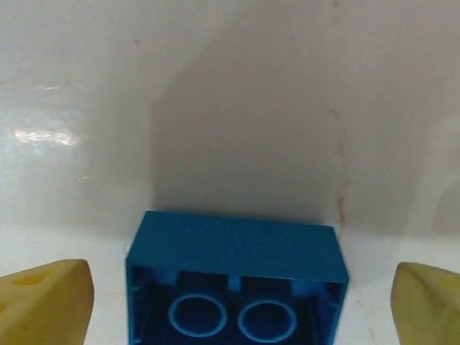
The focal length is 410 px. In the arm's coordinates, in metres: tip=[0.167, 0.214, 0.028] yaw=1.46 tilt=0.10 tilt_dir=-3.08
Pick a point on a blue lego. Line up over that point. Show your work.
Blue lego: pixel (231, 294)
Where the gripper would land: (244, 281)
Offset right in the image ≈ -0.003 m
Offset up in the image ≈ -0.002 m
Image right, in the arm's axes = (cos(yaw), sin(yaw)) = (cos(1.46), sin(1.46)) = (0.111, 0.994)
Image up, in the arm's axes = (-sin(yaw), cos(yaw)) = (-0.994, 0.111)
Move = offset right × image right + offset up × image up = -0.003 × (0.111, 0.994) + (-0.002) × (-0.994, 0.111) = (0.002, -0.003) m
Target = tip + move = (0.167, 0.214) + (0.002, -0.003) = (0.169, 0.211) m
Distance to move = √(0.002² + (-0.003)²) = 0.004 m
Lined up before moving (within 0.02 m)? 0.004 < 0.02, so yes
